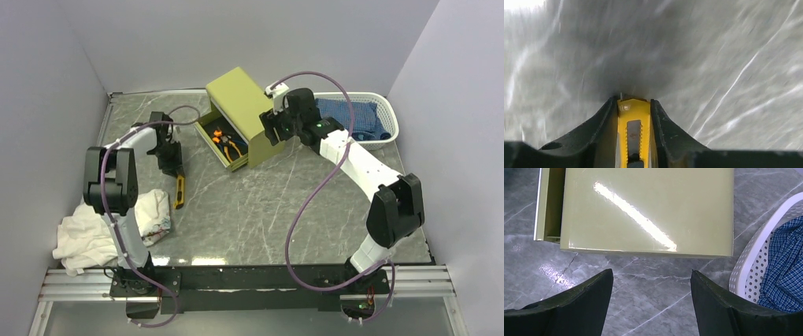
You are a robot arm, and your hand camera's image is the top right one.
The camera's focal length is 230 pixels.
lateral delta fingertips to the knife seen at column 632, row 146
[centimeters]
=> left 0.3 centimeters
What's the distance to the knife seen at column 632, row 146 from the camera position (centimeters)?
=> 17.2 centimeters
